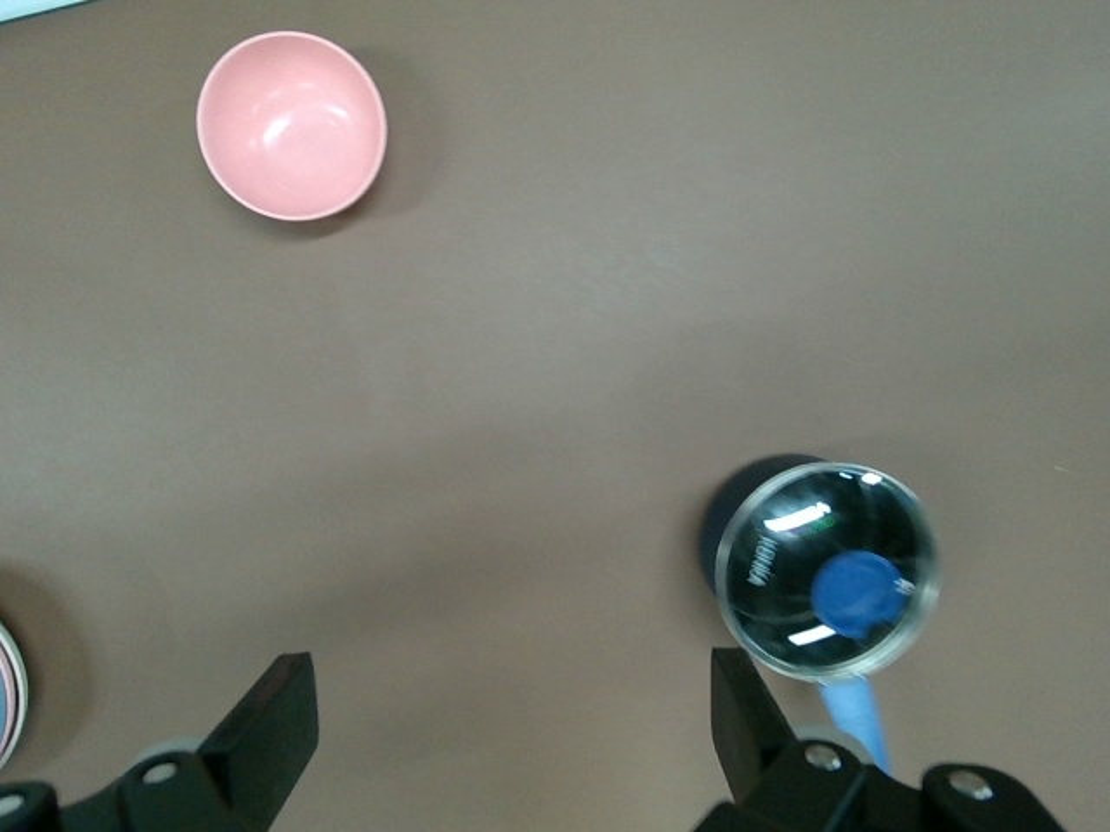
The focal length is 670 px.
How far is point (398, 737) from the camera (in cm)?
60.0
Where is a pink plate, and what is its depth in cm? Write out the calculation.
Pixel: (290, 113)
Opposite edges: (198, 125), (385, 125)
Span in pixels = 385 - 198 = 187 px
Real span ~ 14.1 cm
Depth = focal length * real span / span in pixels = 670 * 14.1 / 187 = 50.5 cm
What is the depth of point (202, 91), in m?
0.540
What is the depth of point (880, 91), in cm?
56.0
